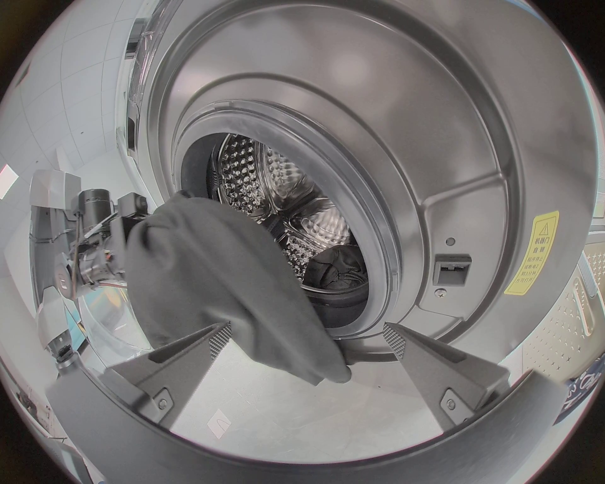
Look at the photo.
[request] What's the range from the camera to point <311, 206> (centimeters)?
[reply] Roughly 46.6 centimeters.
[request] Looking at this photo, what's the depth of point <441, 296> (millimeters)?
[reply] Roughly 88 millimeters.
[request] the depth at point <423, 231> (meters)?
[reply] Roughly 0.077 meters.
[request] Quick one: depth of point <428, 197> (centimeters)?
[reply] Roughly 6.5 centimeters.
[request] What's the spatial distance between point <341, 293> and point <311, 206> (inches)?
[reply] Roughly 11.0 inches.
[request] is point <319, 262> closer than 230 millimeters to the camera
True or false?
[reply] False.
